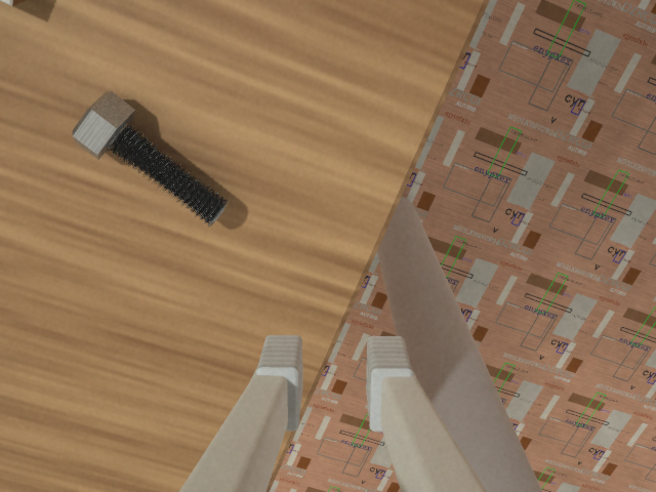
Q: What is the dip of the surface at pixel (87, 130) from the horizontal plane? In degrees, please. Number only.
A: 0
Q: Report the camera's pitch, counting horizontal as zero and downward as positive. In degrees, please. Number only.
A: 67
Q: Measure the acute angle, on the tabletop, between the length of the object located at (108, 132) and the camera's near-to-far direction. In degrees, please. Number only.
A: 47
